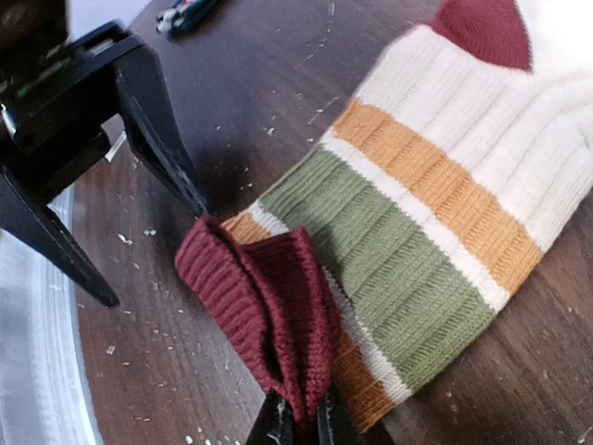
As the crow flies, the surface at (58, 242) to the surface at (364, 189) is 117 millimetres.
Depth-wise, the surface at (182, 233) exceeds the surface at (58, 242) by 62 millimetres.
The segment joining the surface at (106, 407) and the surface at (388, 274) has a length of 199 millimetres.
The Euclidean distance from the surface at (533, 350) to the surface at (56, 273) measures 358 millimetres.
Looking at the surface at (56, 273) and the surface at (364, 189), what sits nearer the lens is the surface at (364, 189).
